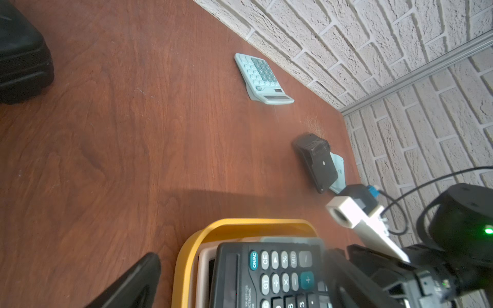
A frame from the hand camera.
Project the fingertip-to-black calculator at 266,275 vector onto the approach axis: how long is it, in centimetres? Answer: 4.5 centimetres
For alignment with the black calculator at 266,275, would you move the gripper left or right? Answer: Right
How far does the white calculator at 264,90 sit from the gripper fingertips, in centimetres? Answer: 37.2 centimetres
